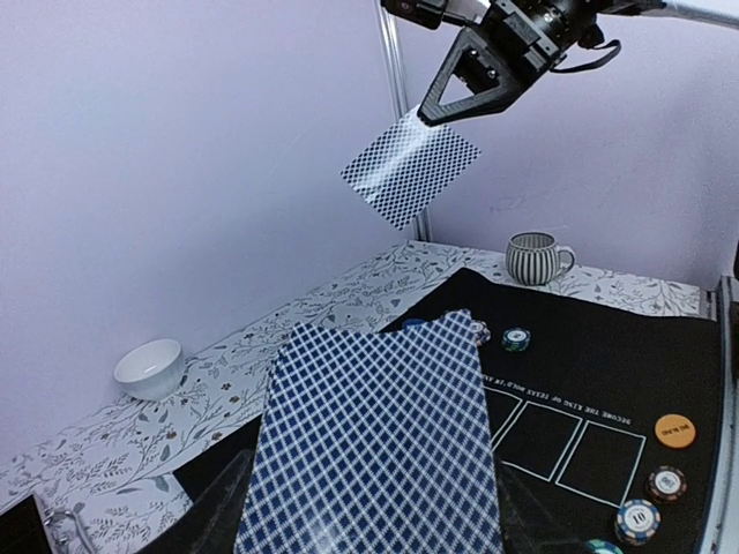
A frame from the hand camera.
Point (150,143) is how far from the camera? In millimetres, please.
Close to 545 millimetres.
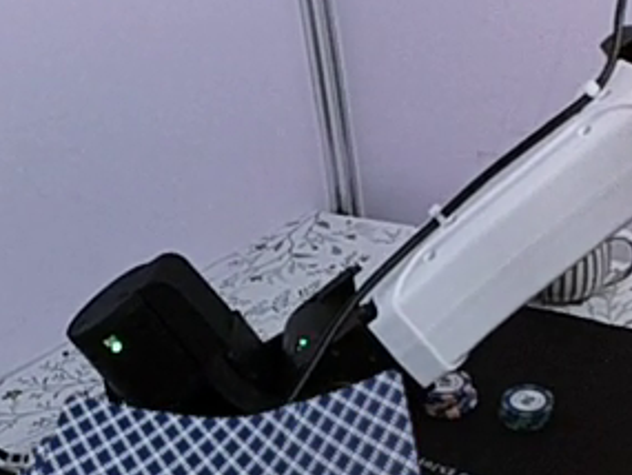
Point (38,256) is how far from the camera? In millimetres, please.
Close to 703 millimetres.
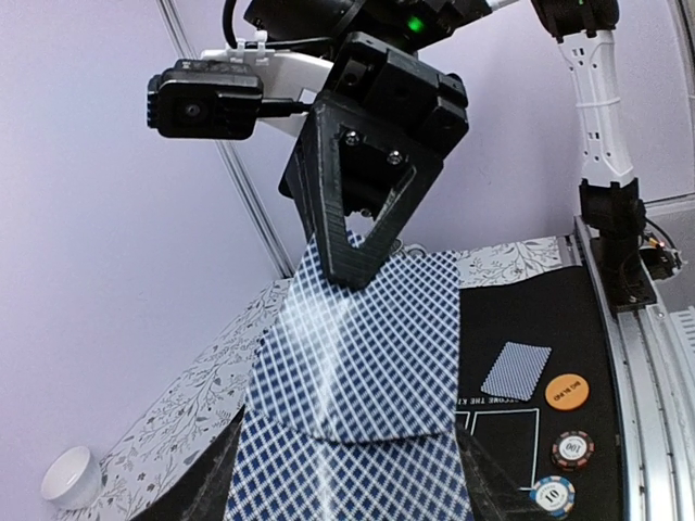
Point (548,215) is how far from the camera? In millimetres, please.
Close to 665 millimetres.
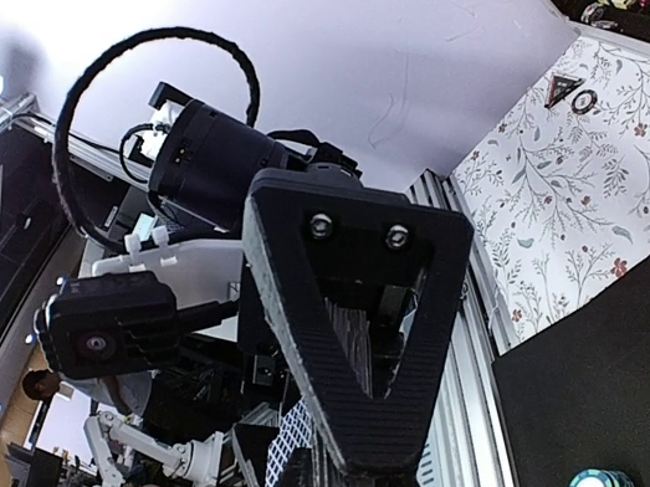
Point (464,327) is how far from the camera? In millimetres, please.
Close to 494 millimetres.
